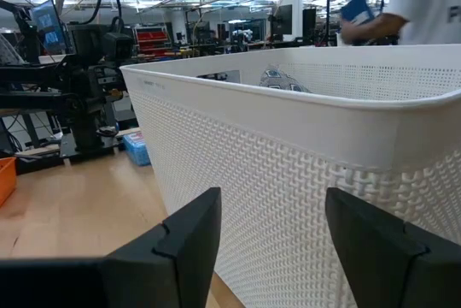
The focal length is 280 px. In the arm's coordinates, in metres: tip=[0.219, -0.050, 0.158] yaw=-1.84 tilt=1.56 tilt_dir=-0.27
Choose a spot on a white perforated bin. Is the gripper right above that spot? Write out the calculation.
White perforated bin: pixel (388, 137)
Where the gripper would land: below the image
Error right in the image: about 0.038 m
Error up in the image: about -0.005 m (measured in the arm's xy plane; from this camera angle, the point appears above the landing spot)
Image right, in the arm's axes = (cos(yaw), sin(yaw)) = (cos(-1.84), sin(-1.84)) = (-0.266, -0.964)
Image up, in the arm's axes = (-sin(yaw), cos(yaw)) = (0.964, -0.266)
Move = error right * image right + error up * image up = 0.038 * (-0.266, -0.964) + (-0.005) * (0.964, -0.266) = (-0.015, -0.035) m
Target = tip + move = (0.219, -0.050) + (-0.015, -0.035) = (0.204, -0.085) m
Distance to move = sqrt((-0.015)^2 + (-0.035)^2) = 0.038 m
Lined up (within 0.02 m)? 0.038 >= 0.02, so no
